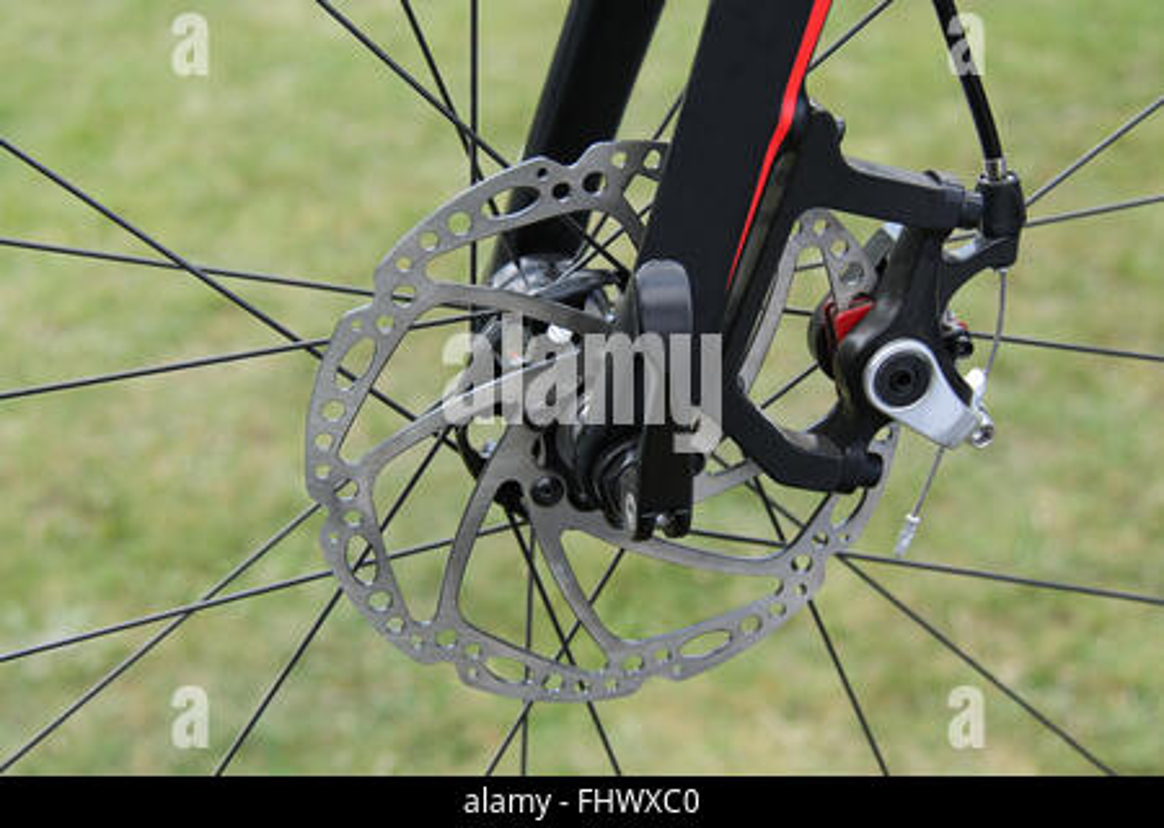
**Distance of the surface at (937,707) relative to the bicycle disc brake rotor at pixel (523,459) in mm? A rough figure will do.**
312 millimeters

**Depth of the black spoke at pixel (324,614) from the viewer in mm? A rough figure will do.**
767 millimeters

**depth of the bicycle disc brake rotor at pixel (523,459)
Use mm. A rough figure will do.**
684 millimeters

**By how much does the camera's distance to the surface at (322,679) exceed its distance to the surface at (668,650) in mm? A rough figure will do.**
240 millimeters

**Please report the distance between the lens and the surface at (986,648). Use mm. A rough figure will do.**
965 millimeters

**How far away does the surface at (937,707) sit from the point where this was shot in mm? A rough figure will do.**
943 millimeters

